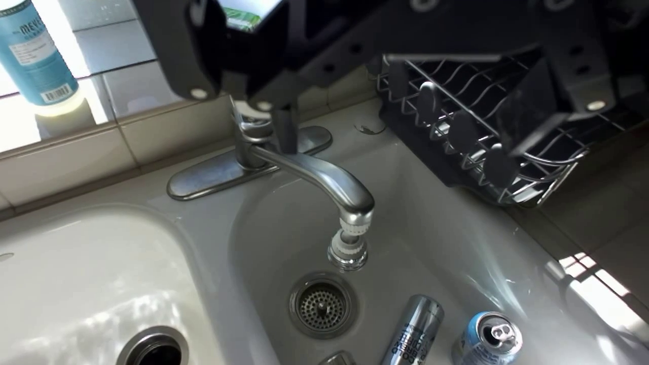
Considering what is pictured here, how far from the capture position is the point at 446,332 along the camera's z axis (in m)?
0.434
